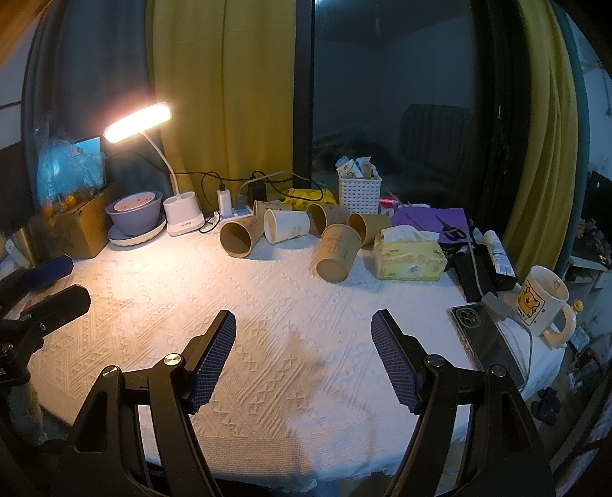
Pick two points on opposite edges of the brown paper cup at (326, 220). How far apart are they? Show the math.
Real size ≈ 7.8 cm
Endpoints: (310, 220), (345, 221)
Apparent size = √((345 - 310)² + (221 - 220)²) = 35 px
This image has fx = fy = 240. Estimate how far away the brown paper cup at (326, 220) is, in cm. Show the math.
Distance = focal length · real size / apparent size = 240 · 7.8 / 35 = 53.5 cm
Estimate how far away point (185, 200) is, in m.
0.529
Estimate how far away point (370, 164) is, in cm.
50.5
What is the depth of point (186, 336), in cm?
27.6
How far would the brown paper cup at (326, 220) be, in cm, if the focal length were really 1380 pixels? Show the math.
Distance = focal length · real size / apparent size = 1380 · 7.8 / 35 = 307.5 cm
